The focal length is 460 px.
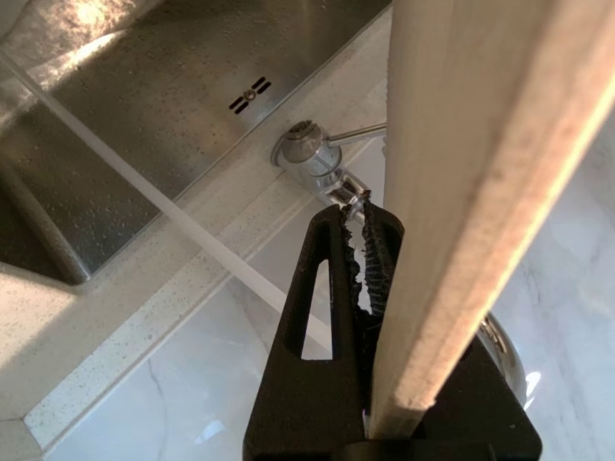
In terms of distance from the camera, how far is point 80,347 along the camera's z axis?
1.630 ft

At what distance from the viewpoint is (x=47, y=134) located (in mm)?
489

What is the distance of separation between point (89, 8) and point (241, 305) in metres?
0.36

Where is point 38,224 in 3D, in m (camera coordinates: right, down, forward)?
(-0.268, -0.006, 0.456)

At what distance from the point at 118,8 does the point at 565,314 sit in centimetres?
61.4

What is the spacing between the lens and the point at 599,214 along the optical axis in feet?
1.87

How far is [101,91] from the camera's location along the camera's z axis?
49.7 cm

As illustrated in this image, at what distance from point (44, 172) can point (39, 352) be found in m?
0.18

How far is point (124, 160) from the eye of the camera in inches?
18.96

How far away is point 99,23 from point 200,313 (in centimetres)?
34.0

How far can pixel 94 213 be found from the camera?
0.47m

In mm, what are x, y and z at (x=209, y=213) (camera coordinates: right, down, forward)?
(-109, -19, 507)

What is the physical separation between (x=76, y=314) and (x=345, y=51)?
1.280 ft

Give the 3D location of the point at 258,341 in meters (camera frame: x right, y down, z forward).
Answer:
(-0.059, 0.133, 0.545)

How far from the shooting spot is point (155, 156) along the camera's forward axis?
0.48 metres

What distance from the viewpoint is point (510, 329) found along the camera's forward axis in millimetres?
532

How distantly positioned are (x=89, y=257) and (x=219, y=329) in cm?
16.9

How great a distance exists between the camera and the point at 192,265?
54.1cm
